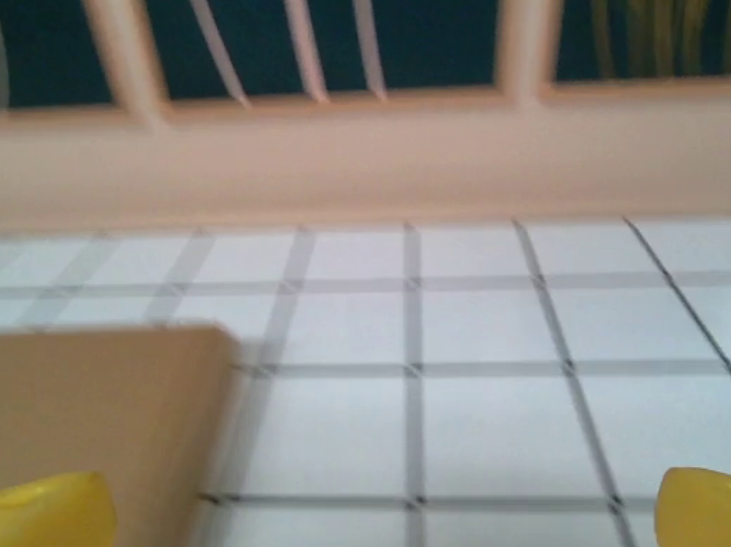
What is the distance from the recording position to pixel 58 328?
0.428 metres

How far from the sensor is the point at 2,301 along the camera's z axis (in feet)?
1.527

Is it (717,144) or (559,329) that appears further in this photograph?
(717,144)

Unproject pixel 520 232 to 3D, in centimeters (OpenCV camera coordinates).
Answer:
(14.0, -3.6, 50.1)

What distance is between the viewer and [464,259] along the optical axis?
0.471 m

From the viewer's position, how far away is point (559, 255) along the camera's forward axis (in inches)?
18.31

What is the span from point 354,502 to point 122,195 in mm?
431

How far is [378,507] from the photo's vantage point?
277mm

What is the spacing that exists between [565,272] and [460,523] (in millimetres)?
246

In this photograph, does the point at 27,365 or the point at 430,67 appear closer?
the point at 27,365

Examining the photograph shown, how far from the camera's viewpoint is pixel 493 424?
31.7 cm

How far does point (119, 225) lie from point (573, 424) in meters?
0.481

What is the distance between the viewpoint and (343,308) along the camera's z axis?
42.3cm

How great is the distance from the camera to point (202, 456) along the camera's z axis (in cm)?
29.2

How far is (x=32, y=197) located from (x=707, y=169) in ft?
2.220

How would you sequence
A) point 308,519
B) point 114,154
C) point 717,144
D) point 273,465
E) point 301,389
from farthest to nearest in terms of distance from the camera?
point 114,154 > point 717,144 > point 301,389 > point 273,465 > point 308,519

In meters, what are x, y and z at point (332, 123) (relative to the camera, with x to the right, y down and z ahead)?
(-0.031, -0.139, 0.522)

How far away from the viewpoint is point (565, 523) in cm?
26.2

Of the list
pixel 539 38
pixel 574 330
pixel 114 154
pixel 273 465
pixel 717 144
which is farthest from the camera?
pixel 114 154

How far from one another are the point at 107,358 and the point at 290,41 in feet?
1.038

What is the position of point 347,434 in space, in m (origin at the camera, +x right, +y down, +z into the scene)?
(-0.010, 0.094, 0.319)

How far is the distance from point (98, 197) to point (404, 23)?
35.3 centimetres

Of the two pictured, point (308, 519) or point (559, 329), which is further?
point (559, 329)
